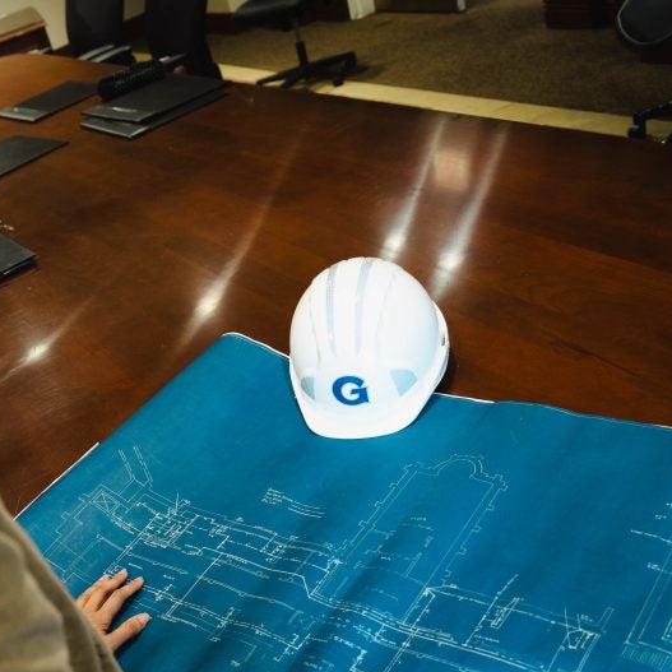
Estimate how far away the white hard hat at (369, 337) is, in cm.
112.2
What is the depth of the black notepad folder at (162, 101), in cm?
229.5
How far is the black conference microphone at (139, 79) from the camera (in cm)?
244.1
